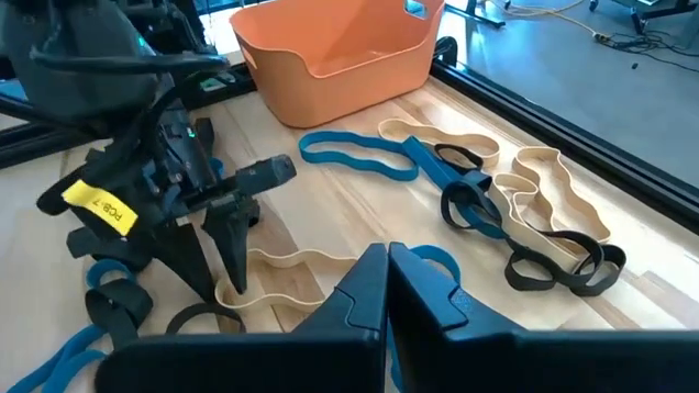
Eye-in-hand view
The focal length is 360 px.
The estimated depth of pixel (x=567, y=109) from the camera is 79.3 inches.
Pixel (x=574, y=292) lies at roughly 11.3 inches from the camera.
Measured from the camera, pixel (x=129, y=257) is 13.2 inches away.
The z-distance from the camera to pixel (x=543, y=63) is 95.9 inches.
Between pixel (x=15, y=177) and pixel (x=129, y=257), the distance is 10.7 inches.
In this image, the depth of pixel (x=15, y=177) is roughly 18.3 inches.
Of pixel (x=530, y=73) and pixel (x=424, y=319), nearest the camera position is pixel (x=424, y=319).
